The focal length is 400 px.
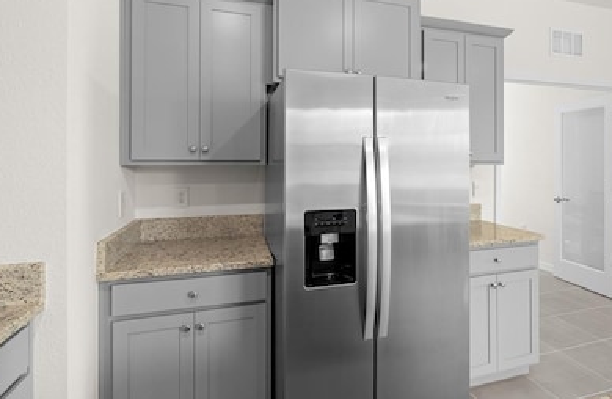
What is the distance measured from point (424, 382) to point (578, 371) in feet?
4.91

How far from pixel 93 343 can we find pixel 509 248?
7.44 ft

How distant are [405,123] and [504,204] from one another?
4.65m

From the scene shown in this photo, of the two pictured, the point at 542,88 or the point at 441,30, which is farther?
the point at 542,88

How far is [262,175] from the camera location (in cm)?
265

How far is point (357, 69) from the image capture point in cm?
234

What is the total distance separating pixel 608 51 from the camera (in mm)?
3457

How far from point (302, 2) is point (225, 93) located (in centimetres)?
68

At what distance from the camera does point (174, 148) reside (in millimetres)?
2250

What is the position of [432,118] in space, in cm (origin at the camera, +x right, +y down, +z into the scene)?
(61, -39, 184)

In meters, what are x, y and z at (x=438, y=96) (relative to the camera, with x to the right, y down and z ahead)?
(0.65, -0.50, 1.84)

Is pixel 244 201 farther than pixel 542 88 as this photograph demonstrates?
No

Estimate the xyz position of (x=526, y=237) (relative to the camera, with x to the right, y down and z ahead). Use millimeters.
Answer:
(1444, 247, 2464)

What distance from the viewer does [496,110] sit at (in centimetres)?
276

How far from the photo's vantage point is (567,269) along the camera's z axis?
447cm

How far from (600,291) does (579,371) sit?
1.87 meters

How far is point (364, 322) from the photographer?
5.95ft

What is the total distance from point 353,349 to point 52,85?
157 cm

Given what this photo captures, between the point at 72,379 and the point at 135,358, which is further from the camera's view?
the point at 135,358

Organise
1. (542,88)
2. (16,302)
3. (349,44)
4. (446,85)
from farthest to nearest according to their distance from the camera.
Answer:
(542,88)
(349,44)
(446,85)
(16,302)

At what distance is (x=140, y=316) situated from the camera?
1.91 metres

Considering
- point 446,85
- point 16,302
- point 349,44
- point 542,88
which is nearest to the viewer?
point 16,302

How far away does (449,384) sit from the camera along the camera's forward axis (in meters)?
1.98
